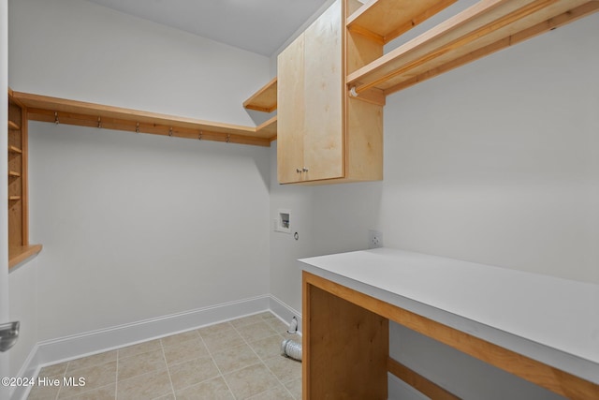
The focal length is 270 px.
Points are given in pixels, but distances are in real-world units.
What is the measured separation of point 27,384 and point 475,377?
2522mm

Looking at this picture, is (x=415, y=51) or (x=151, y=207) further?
(x=151, y=207)

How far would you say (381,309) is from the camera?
3.07 feet

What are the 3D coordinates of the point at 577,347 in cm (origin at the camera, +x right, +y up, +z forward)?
(55, -29, 54)

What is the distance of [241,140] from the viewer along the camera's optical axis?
278 cm

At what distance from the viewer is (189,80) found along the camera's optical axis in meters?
2.54

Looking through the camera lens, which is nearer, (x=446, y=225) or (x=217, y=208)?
(x=446, y=225)

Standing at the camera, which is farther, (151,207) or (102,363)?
(151,207)

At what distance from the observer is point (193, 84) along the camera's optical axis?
2.55 metres

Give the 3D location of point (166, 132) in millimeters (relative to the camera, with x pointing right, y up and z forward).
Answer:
(-1185, 599, 2430)

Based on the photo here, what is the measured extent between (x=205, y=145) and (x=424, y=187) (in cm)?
201

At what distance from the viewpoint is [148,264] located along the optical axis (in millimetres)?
2363

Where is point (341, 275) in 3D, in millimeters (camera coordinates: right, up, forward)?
(165, -301, 1085)

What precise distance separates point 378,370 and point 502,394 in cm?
59

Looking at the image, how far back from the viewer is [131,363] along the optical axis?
1969 millimetres

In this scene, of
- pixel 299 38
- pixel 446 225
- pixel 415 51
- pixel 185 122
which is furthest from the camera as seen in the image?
pixel 185 122

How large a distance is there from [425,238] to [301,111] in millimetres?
1035

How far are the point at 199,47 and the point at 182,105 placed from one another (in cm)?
60

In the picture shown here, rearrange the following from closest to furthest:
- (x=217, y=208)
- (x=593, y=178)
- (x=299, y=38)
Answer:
(x=593, y=178)
(x=299, y=38)
(x=217, y=208)

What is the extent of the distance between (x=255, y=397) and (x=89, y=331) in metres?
1.45

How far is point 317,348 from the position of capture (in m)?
1.32

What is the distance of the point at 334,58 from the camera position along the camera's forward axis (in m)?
1.47

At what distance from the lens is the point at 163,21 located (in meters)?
2.36
